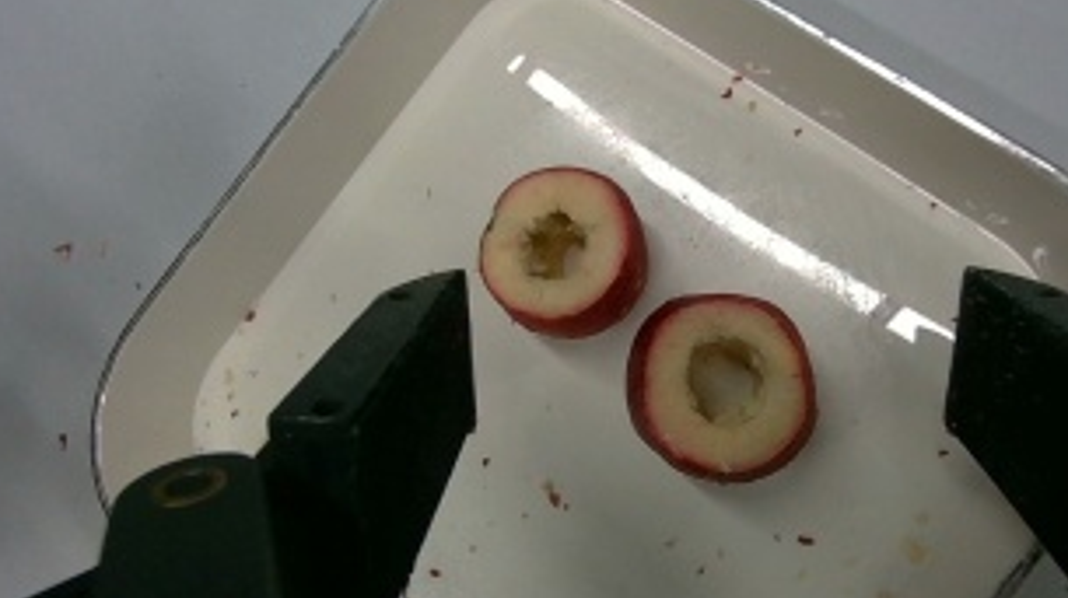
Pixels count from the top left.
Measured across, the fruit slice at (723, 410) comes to 0.03 m.
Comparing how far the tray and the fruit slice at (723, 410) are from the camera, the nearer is the fruit slice.
